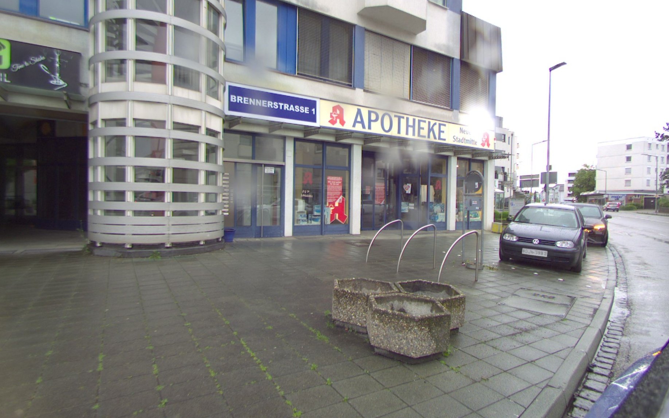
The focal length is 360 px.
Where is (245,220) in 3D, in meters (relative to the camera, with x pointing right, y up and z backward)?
(-2.98, -0.36, -12.15)

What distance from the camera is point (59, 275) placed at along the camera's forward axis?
5685 millimetres

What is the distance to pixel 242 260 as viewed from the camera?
729 centimetres

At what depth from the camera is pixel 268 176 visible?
1252cm

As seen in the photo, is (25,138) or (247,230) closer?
(247,230)

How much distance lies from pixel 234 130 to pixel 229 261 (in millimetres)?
4658

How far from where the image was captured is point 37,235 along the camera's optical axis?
1055 centimetres

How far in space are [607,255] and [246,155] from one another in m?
11.3

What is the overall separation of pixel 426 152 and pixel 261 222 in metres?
6.97

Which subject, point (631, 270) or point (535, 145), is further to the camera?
point (535, 145)

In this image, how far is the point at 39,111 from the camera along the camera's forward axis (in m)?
9.45

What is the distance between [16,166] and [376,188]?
46.8 feet

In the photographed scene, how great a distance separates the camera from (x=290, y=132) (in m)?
11.1

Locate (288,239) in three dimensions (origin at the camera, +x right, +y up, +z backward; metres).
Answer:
(-1.38, -0.86, -10.76)

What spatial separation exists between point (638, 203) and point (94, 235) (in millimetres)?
93111

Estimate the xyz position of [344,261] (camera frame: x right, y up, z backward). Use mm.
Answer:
(220, -1051, -7590)

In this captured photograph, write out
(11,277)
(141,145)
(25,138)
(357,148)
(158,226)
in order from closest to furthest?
(11,277) < (158,226) < (141,145) < (357,148) < (25,138)

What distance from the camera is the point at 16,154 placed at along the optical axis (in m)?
14.0

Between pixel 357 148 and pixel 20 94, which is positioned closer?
pixel 20 94

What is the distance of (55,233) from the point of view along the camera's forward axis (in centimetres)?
1112

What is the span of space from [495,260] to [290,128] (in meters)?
6.75

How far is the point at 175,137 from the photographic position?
7.45 m

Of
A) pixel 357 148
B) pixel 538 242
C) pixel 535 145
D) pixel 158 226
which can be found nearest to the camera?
pixel 158 226
